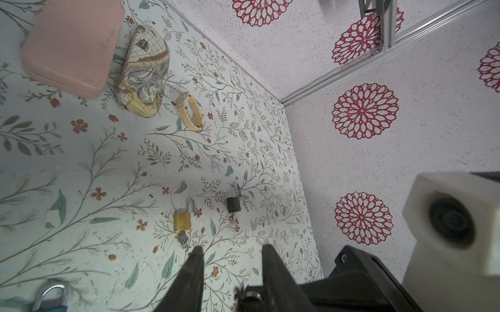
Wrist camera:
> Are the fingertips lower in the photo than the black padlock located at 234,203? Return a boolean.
true
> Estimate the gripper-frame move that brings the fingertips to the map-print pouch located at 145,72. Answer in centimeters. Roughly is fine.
left 13cm, up 7cm and forward 22cm
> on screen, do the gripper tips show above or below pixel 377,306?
above
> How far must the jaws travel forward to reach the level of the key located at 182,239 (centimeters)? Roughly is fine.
12cm
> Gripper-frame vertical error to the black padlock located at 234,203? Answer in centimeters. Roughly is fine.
down 16cm
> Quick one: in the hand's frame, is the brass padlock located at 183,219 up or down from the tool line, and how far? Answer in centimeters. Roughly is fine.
down 11cm
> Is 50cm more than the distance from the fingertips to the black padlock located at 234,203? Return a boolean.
true
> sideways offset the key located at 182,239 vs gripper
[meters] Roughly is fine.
left 0.08m
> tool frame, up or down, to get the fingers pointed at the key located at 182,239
down
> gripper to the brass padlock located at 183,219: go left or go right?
left
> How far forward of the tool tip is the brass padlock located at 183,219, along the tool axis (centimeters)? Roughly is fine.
14cm
